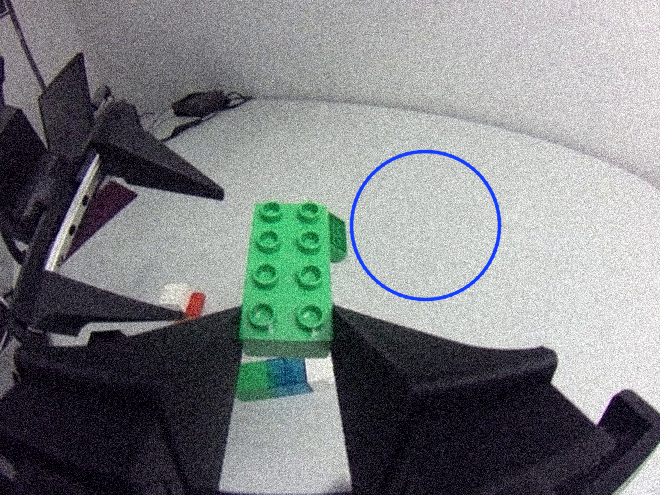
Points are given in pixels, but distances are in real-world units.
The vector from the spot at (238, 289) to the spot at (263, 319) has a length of thirty-two centimetres.
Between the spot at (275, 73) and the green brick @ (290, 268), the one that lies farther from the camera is the spot at (275, 73).
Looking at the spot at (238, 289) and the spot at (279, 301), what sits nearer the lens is the spot at (279, 301).
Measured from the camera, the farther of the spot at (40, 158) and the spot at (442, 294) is the spot at (442, 294).
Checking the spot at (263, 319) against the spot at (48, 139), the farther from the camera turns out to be the spot at (48, 139).
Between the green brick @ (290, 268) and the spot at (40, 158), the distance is fifteen centimetres.
